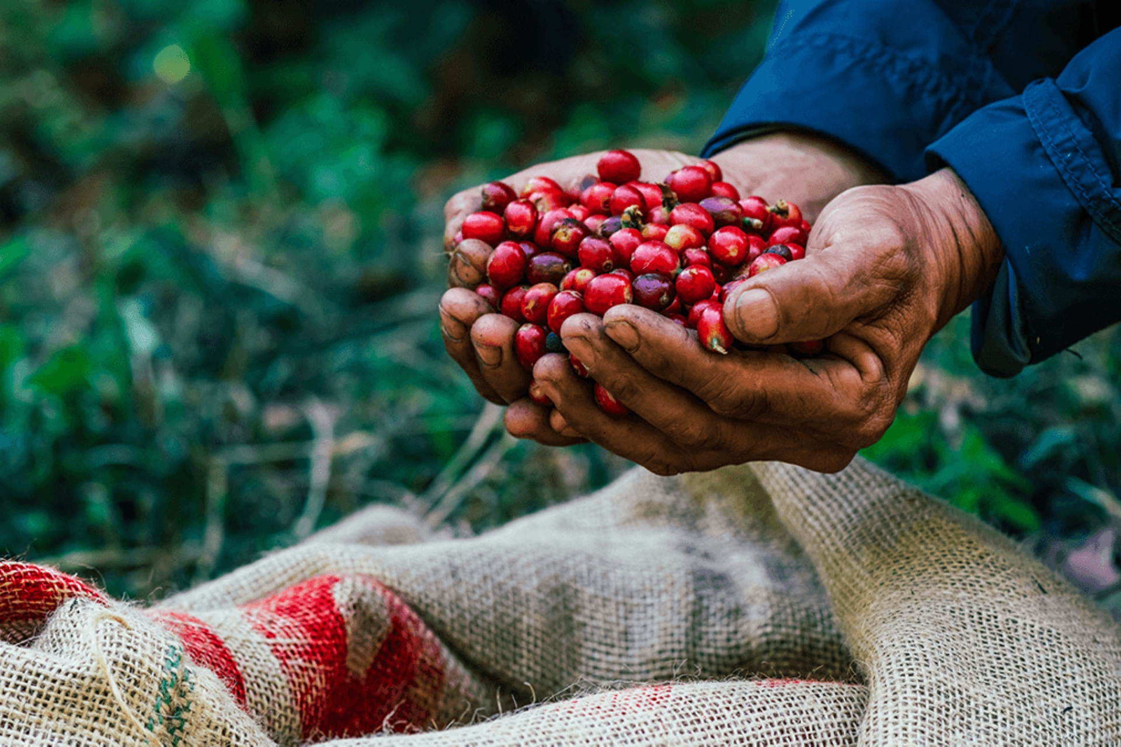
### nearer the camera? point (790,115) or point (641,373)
point (641,373)

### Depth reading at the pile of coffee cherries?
57.3 centimetres

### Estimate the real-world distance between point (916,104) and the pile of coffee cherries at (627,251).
17.9 centimetres

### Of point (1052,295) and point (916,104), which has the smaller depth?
point (1052,295)

